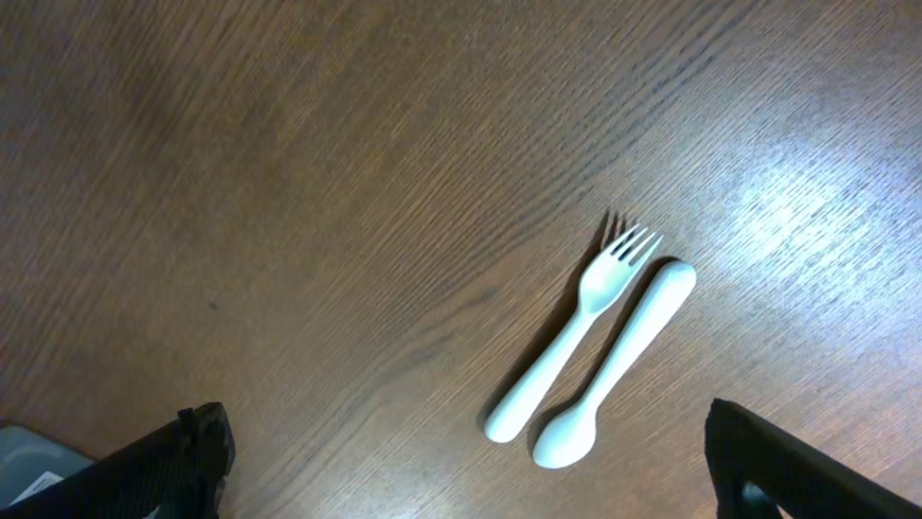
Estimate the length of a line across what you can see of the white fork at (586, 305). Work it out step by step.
Real size ~ 15.5 cm
Opposite edges: (489, 436), (643, 229)
Size in the image = sqrt((643 - 489)**2 + (436 - 229)**2) = 258 px
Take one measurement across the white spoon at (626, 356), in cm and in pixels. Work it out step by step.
Real size ~ 15.5 cm
Opposite edges: (546, 467), (692, 266)
Size in the image = sqrt((692 - 546)**2 + (467 - 266)**2) = 248 px
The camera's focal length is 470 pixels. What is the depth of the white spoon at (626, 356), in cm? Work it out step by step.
Distance = focal length * real size / size in the image = 470 * 15.5 / 248 = 29.4 cm
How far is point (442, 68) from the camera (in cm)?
22.3
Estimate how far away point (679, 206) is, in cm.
24.7
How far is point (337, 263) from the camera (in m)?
0.259
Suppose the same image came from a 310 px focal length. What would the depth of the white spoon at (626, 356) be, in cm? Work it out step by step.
Distance = focal length * real size / size in the image = 310 * 15.5 / 248 = 19.4 cm
